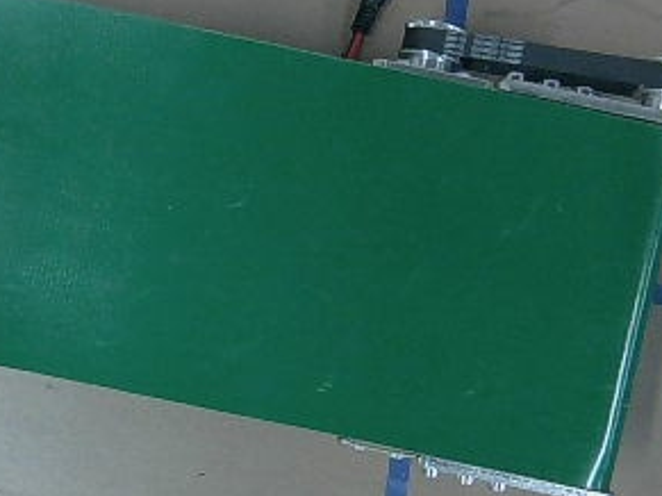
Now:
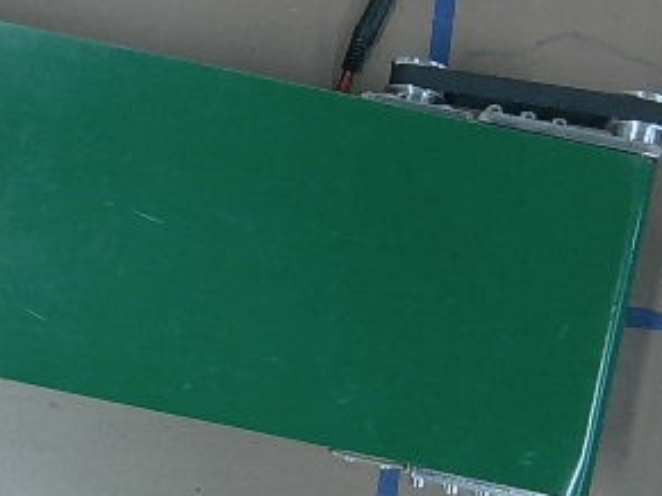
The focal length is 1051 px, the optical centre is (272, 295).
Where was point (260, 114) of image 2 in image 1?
[265, 83]
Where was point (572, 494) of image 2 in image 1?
[592, 485]
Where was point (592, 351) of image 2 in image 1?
[616, 336]
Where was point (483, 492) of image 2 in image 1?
[499, 483]
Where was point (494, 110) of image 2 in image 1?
[515, 77]
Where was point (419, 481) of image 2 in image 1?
[433, 471]
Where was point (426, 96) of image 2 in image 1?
[442, 62]
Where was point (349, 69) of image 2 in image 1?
[359, 33]
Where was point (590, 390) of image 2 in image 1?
[613, 378]
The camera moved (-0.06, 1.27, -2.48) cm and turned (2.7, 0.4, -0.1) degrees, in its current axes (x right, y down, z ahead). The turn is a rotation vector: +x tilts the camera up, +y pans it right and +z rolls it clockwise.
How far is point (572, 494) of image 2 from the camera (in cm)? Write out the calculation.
Same point in image 1: (592, 485)
Lens distortion: small
Corrected for the turn = (592, 485) rotated by (-2.7, -0.4, 0.1) degrees = (587, 537)
Parallax in y = 537 - 494 = 43 px
Pixels from centre = 537 - 295 = 242 px
Depth = (focal length · move down - pixels from centre · move ahead) / parallax = (1051 · 1.27 - 242 · (-2.48)) / 43 = (1334.77 - (-600.16)) / 43 = 1934.93 / 43 = 45.0 cm
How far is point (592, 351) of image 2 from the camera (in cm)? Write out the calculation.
Same point in image 1: (616, 336)
Lens distortion: small
Corrected for the turn = (616, 336) rotated by (-2.7, -0.4, 0.1) degrees = (609, 386)
Parallax in y = 386 - 351 = 35 px
Pixels from centre = 386 - 295 = 91 px
Depth = (focal length · move down - pixels from centre · move ahead) / parallax = (1051 · 1.27 - 91 · (-2.48)) / 35 = (1334.77 - (-225.68)) / 35 = 1560.45 / 35 = 44.6 cm
